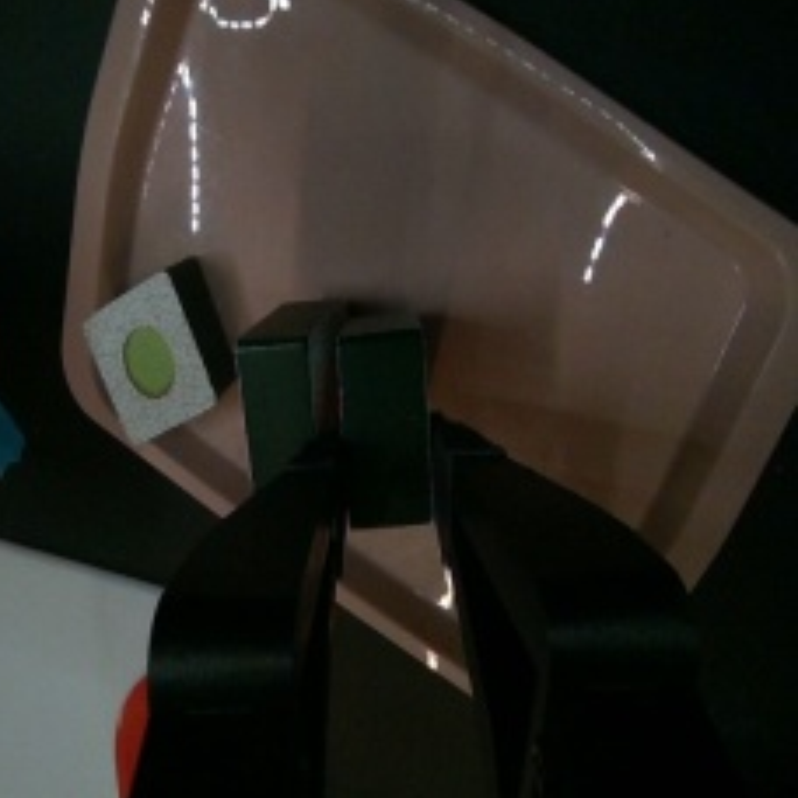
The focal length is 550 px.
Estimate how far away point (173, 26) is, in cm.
16.9
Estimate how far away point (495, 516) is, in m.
0.092
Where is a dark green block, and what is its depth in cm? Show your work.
Pixel: (383, 369)
Edges: (344, 421), (428, 421)
Span in pixels = 428 - 344 = 84 px
True span ≈ 2.0 cm
Distance from the camera = focal length · true span / span in pixels = 550 · 2.0 / 84 = 13.1 cm
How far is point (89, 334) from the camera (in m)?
0.187
